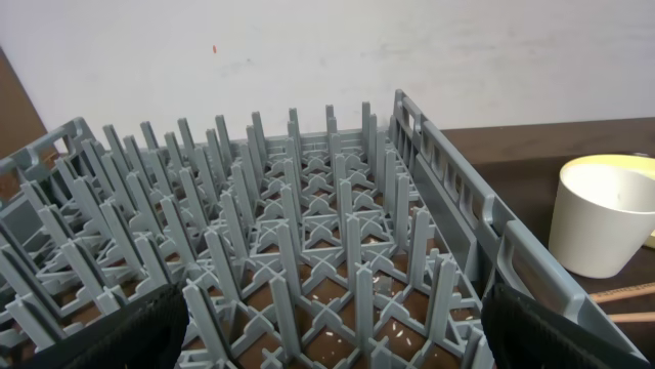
Q1. to reach the white cup at 604,214 do the jaws go right? Reply YES or NO.
A1. YES

Q2. tcp to the white cup at 604,214 along the approach axis, how far
Reply in plain English.
A2. The remaining forward travel before the fingers are even with the white cup at 604,214 is 15.5 centimeters.

